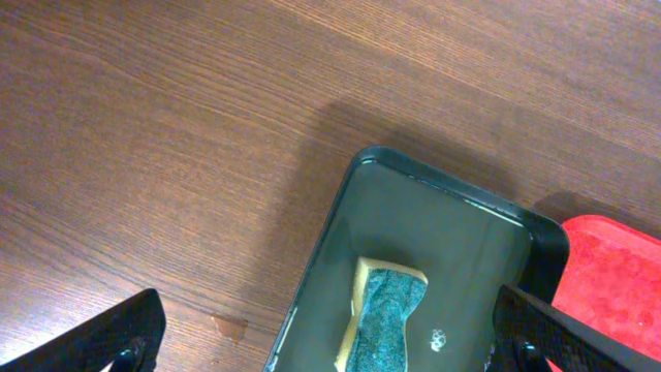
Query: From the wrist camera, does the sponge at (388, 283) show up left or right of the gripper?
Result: right
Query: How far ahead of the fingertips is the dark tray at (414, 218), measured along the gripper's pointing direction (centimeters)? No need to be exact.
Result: 18 cm
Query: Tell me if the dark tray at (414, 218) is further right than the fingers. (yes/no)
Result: yes
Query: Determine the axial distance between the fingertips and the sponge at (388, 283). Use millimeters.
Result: 131 mm
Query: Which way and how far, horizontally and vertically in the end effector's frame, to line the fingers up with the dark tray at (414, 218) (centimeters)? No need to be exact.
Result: right 7 cm; down 8 cm
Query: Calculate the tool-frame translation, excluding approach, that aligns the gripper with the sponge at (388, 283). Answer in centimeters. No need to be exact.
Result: right 4 cm; down 11 cm
